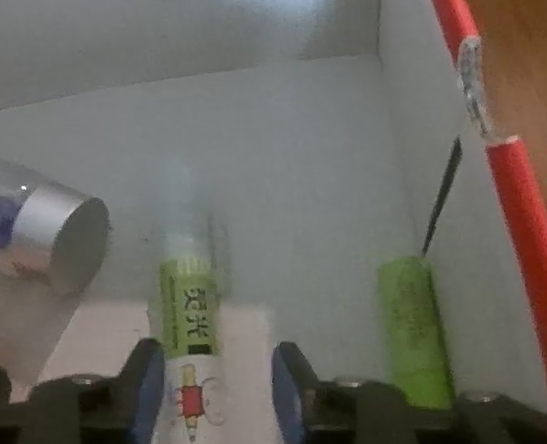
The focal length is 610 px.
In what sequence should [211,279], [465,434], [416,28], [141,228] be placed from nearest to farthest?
[465,434]
[416,28]
[211,279]
[141,228]

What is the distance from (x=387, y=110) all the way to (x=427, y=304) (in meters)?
0.088

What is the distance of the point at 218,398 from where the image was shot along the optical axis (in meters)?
0.188

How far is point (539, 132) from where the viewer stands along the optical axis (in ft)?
3.561

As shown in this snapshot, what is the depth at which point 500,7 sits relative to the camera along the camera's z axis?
4.042ft

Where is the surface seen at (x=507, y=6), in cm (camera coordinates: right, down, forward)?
(53.2, -47.8, 123.2)

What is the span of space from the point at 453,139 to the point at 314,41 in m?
0.119

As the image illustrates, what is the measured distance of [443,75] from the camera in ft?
0.506

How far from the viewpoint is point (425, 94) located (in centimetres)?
18.0

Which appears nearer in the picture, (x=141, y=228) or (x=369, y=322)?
(x=369, y=322)

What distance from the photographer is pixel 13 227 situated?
0.653 ft

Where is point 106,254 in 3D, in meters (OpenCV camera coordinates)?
(-0.064, 0.013, 0.228)

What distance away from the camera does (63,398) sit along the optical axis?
88 millimetres

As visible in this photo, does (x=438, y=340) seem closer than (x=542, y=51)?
Yes

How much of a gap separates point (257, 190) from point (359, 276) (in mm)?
52

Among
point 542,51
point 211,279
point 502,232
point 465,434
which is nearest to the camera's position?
point 465,434

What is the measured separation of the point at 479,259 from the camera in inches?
5.67

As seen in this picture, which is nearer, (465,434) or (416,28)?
(465,434)

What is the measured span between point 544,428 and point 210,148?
189 millimetres

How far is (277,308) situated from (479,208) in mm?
95

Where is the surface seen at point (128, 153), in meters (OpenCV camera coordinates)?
(-0.061, -0.029, 0.248)

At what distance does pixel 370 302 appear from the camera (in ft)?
0.700

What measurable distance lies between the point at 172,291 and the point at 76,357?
46 mm
